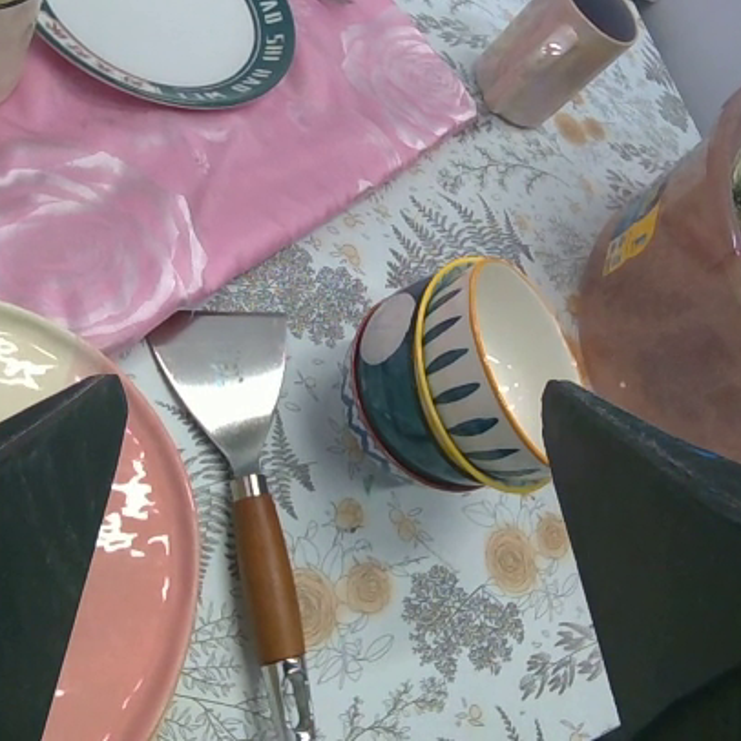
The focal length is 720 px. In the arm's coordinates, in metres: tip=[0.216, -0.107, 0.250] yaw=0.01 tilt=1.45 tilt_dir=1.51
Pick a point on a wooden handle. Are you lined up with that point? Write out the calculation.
Wooden handle: pixel (265, 566)
Where the gripper would land if lowered vertically: (111, 555)
Error right in the picture ≈ 0.080 m
Error up in the picture ≈ 0.011 m
Picture right, in the arm's axes = (cos(yaw), sin(yaw)) = (cos(0.01), sin(0.01)) = (1.000, 0.010)
Picture up, in the arm's axes = (-sin(yaw), cos(yaw)) = (-0.010, 1.000)
Move = error right × picture right + error up × picture up = 0.080 × (1.000, 0.010) + 0.011 × (-0.010, 1.000) = (0.080, 0.012) m
Goal = tip + move = (0.216, -0.107) + (0.080, 0.012) = (0.296, -0.095) m
Length of the move = √(0.080² + 0.012²) = 0.081 m
Lined up (within 0.02 m)? 0.081 ≥ 0.02, so no
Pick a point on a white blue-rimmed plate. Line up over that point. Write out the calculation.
White blue-rimmed plate: pixel (163, 2)
Where the gripper would land if lowered vertically: (111, 555)
Error right in the picture ≈ -0.021 m (measured in the arm's xy plane; from this camera angle, the point appears right of the landing spot)
Error up in the picture ≈ 0.368 m
Picture right, in the arm's axes = (cos(yaw), sin(yaw)) = (cos(0.01), sin(0.01)) = (1.000, 0.010)
Picture up, in the arm's axes = (-sin(yaw), cos(yaw)) = (-0.010, 1.000)
Move = error right × picture right + error up × picture up = -0.021 × (1.000, 0.010) + 0.368 × (-0.010, 1.000) = (-0.025, 0.368) m
Goal = tip + move = (0.216, -0.107) + (-0.025, 0.368) = (0.191, 0.261) m
Length of the move = √((-0.025)² + 0.368²) = 0.369 m
Lined up already (within 0.02 m)? 0.369 ≥ 0.02, so no
